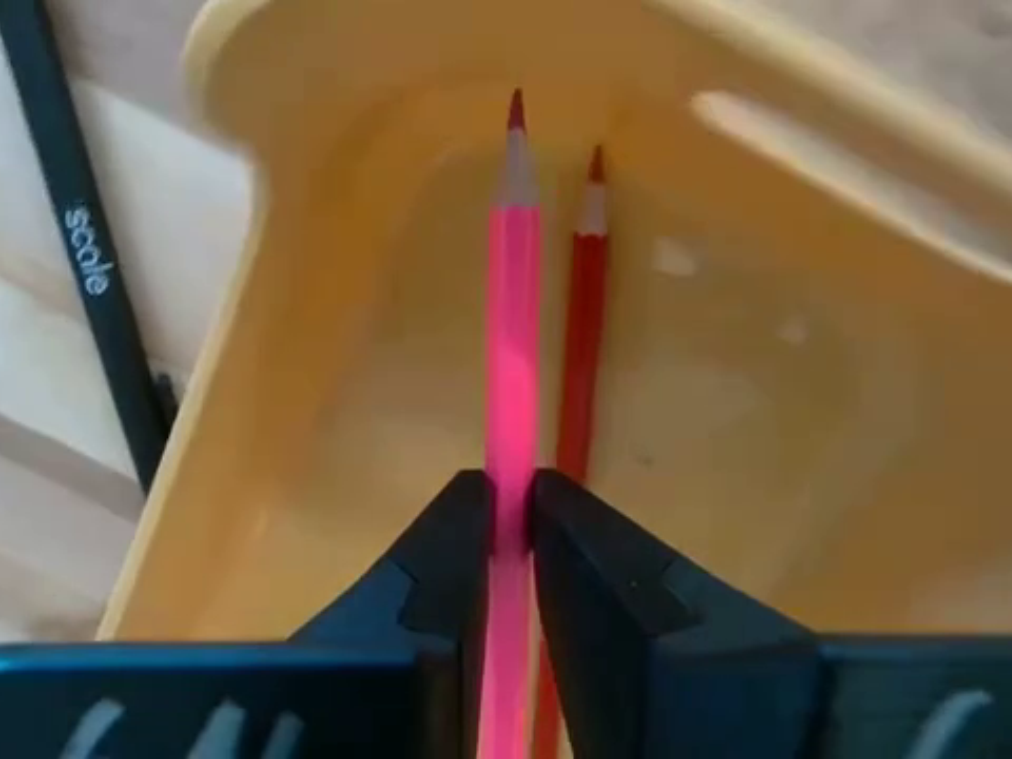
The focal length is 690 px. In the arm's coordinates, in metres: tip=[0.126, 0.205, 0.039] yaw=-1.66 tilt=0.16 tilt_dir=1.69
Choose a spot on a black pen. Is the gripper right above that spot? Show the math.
Black pen: at (83, 235)
Where the gripper would land: (534, 379)
Gap right in the image ≈ -0.097 m
Gap up in the image ≈ 0.031 m
Image right, in the arm's axes = (cos(yaw), sin(yaw)) = (cos(-1.66), sin(-1.66)) = (-0.089, -0.996)
Image up, in the arm's axes = (-sin(yaw), cos(yaw)) = (0.996, -0.089)
Move = gap right × image right + gap up × image up = -0.097 × (-0.089, -0.996) + 0.031 × (0.996, -0.089) = (0.040, 0.094) m
Goal = tip + move = (0.126, 0.205) + (0.040, 0.094) = (0.166, 0.299) m
Length of the move = √(0.040² + 0.094²) = 0.102 m
Lined up (within 0.02 m)? 0.102 ≥ 0.02, so no
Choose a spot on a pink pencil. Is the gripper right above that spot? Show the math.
Pink pencil: at (513, 317)
Where the gripper would land: (534, 379)
Gap right in the image ≈ -0.001 m
Gap up in the image ≈ 0.031 m
Image right, in the arm's axes = (cos(yaw), sin(yaw)) = (cos(-1.66), sin(-1.66)) = (-0.089, -0.996)
Image up, in the arm's axes = (-sin(yaw), cos(yaw)) = (0.996, -0.089)
Move = gap right × image right + gap up × image up = -0.001 × (-0.089, -0.996) + 0.031 × (0.996, -0.089) = (0.031, -0.002) m
Goal = tip + move = (0.126, 0.205) + (0.031, -0.002) = (0.157, 0.203) m
Length of the move = √(0.031² + (-0.002)²) = 0.031 m
Lined up (within 0.02 m)? 0.031 ≥ 0.02, so no
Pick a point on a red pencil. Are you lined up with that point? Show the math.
Red pencil: at (580, 317)
Where the gripper would land: (534, 379)
Gap right in the image ≈ 0.010 m
Gap up in the image ≈ 0.015 m
Image right, in the arm's axes = (cos(yaw), sin(yaw)) = (cos(-1.66), sin(-1.66)) = (-0.089, -0.996)
Image up, in the arm's axes = (-sin(yaw), cos(yaw)) = (0.996, -0.089)
Move = gap right × image right + gap up × image up = 0.010 × (-0.089, -0.996) + 0.015 × (0.996, -0.089) = (0.014, -0.011) m
Goal = tip + move = (0.126, 0.205) + (0.014, -0.011) = (0.140, 0.194) m
Length of the move = √(0.014² + (-0.011)²) = 0.018 m
Lined up (within 0.02 m)? 0.018 < 0.02, so yes
